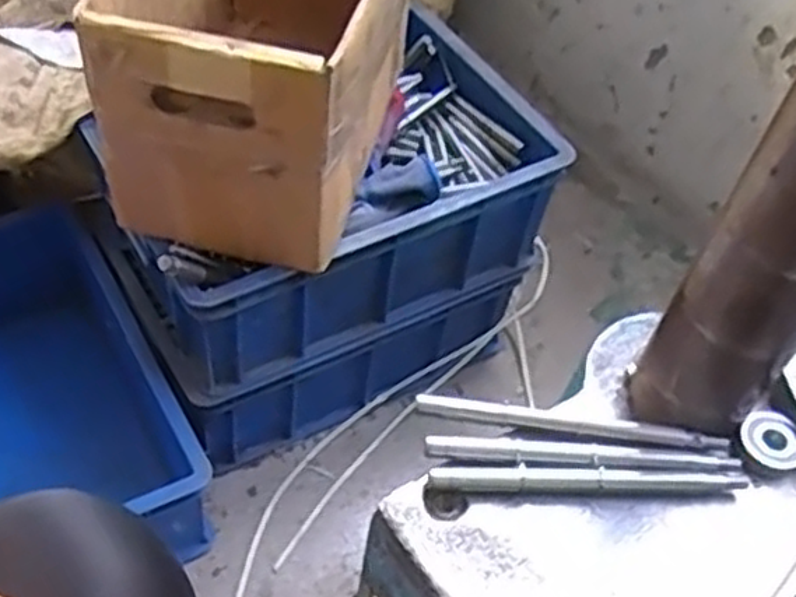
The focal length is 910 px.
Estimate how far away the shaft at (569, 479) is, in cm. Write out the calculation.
Opposite edges: (428, 479), (749, 479)
Actual span ≈ 16.7 cm
Span in the image = 749 - 428 = 321 px
Depth = focal length · actual span / span in the image = 910 · 16.7 / 321 = 47.3 cm
